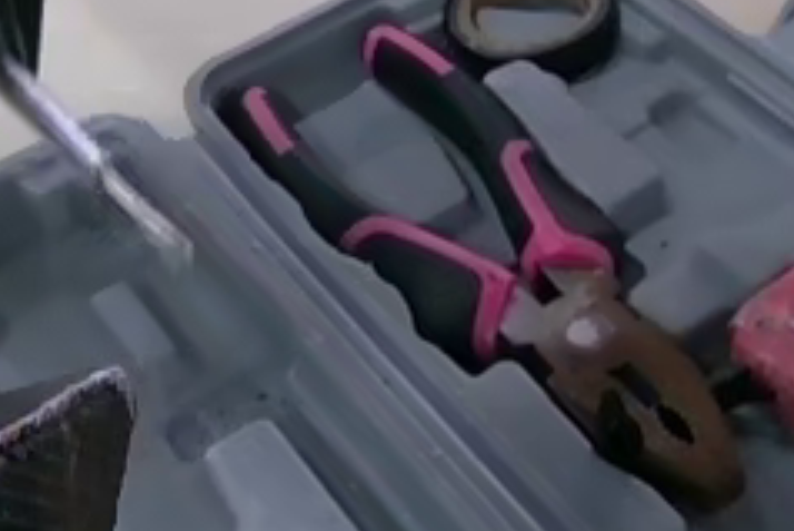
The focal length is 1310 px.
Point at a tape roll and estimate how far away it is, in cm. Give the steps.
Location: (518, 8)
Endpoints: (448, 16), (618, 16)
Size in pixels = 618 - 448 = 170 px
Actual size ~ 4.3 cm
Distance from the camera = focal length * actual size / size in pixels = 1310 * 4.3 / 170 = 33.1 cm
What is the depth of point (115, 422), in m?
0.101
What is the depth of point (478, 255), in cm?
27.7
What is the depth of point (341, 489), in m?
0.256
